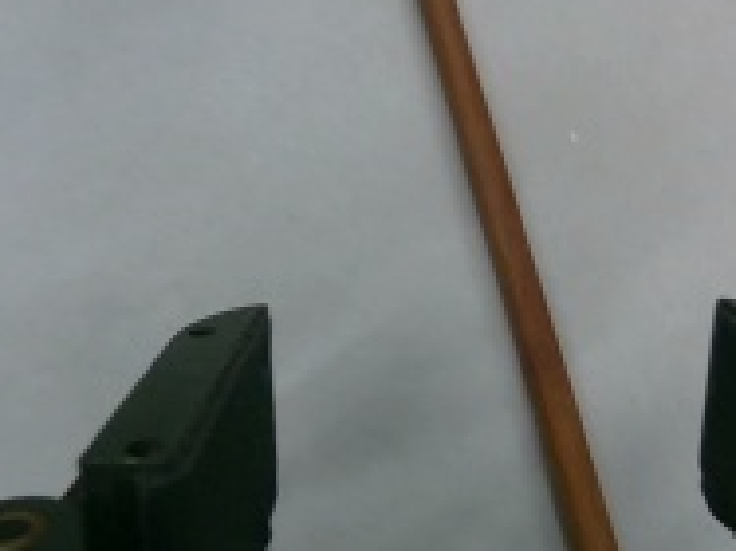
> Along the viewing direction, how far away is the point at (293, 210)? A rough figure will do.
It's about 14 cm away.
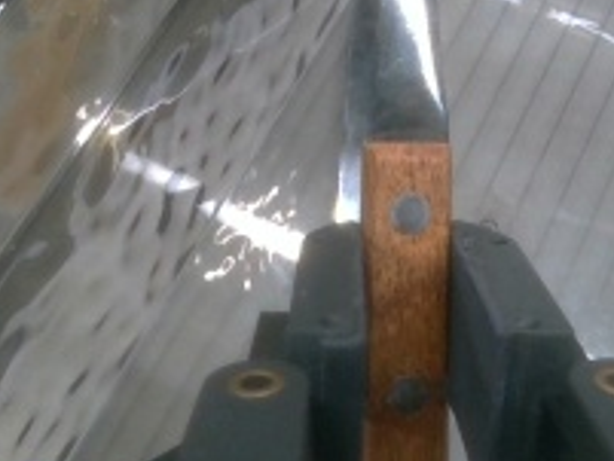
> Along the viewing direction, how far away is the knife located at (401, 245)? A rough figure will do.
It's about 8 cm away.
